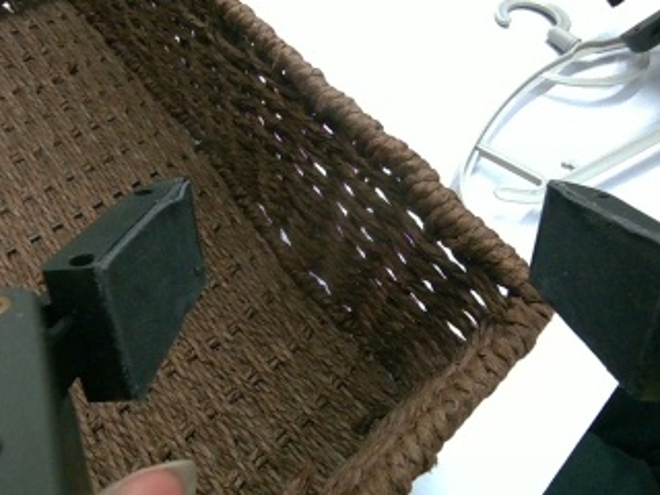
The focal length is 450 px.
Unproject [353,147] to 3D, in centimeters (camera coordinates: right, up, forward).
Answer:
(0.7, 3.1, 13.7)

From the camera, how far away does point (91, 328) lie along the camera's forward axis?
0.07m

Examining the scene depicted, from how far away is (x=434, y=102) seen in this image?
1.038 feet

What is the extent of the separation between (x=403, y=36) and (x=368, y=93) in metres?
0.08

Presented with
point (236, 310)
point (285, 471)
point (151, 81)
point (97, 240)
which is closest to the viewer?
point (97, 240)

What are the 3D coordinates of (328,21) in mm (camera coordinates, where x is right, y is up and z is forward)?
(-1, 178, 351)

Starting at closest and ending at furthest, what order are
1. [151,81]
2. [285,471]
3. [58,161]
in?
[285,471] < [58,161] < [151,81]

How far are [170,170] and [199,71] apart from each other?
0.228 ft

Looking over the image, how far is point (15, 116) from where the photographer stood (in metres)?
0.26

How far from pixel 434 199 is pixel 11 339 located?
0.316 ft

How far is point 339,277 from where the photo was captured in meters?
0.20

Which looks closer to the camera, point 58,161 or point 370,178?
point 370,178

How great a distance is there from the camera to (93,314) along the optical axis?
7.0cm

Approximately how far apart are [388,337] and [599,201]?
0.386 feet

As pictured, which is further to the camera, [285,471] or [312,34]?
[312,34]

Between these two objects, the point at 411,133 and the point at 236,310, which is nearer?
the point at 236,310

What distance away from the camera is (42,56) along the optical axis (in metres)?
0.29

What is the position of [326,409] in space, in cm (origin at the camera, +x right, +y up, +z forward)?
(-0.1, -7.2, 19.9)

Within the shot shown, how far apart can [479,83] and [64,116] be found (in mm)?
283

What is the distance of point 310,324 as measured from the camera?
219mm

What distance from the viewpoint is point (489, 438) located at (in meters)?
0.21

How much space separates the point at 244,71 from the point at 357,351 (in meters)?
0.13

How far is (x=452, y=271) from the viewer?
128mm
